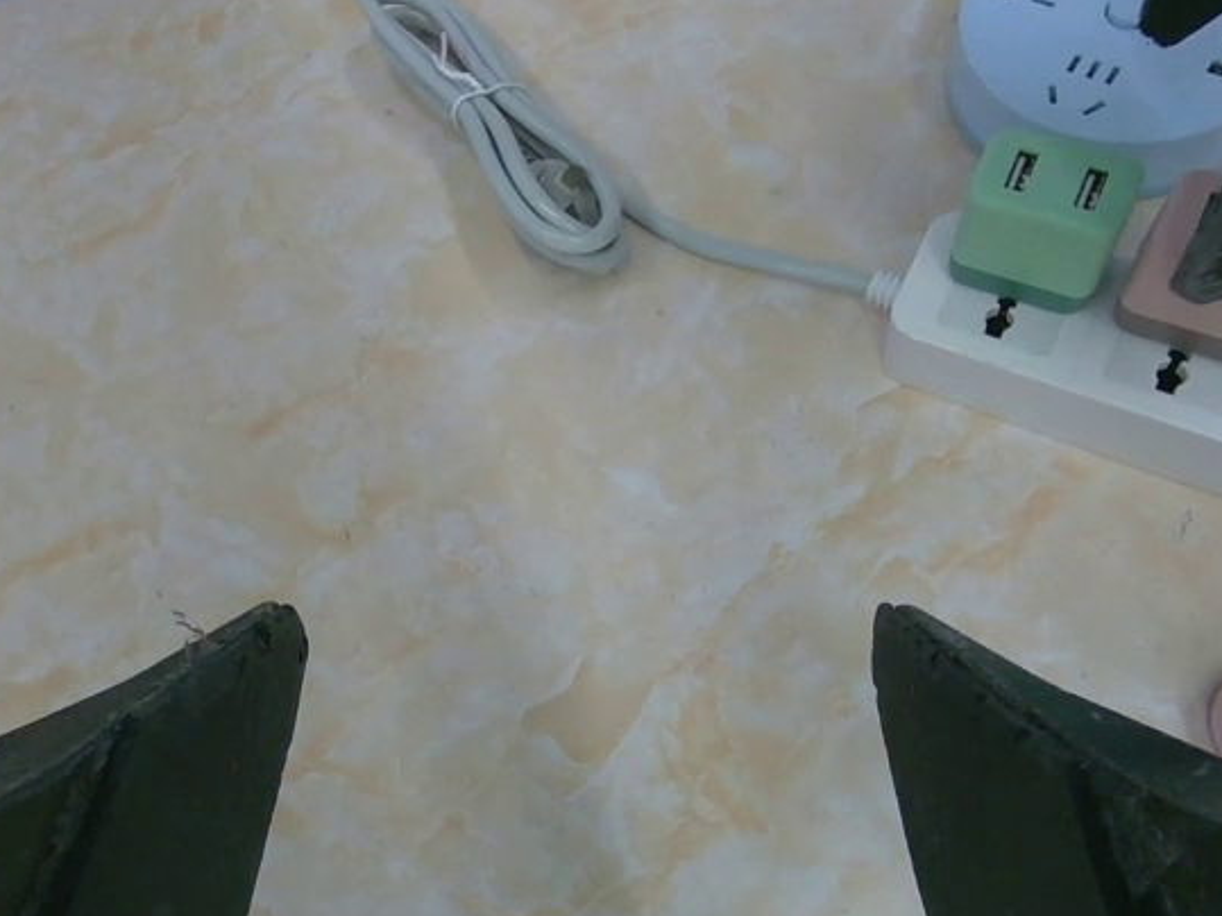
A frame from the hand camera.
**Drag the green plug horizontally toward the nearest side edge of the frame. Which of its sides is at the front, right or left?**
right

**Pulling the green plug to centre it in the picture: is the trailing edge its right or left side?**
right

